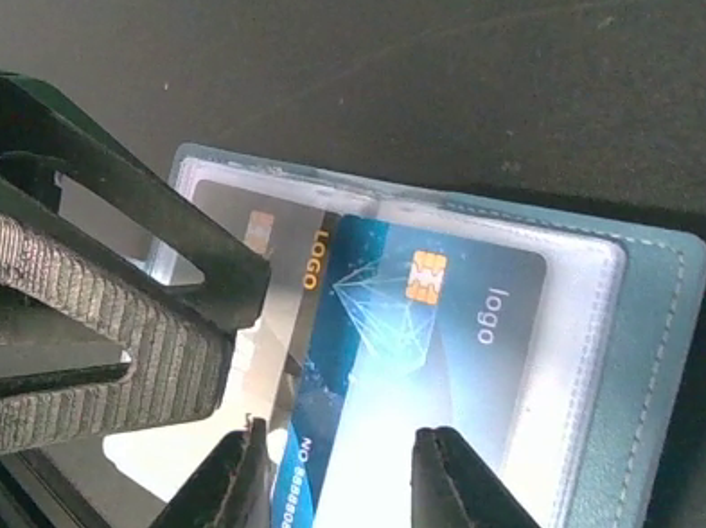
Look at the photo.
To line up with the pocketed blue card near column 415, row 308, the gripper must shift right.
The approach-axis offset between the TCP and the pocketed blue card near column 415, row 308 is 0.061 m.
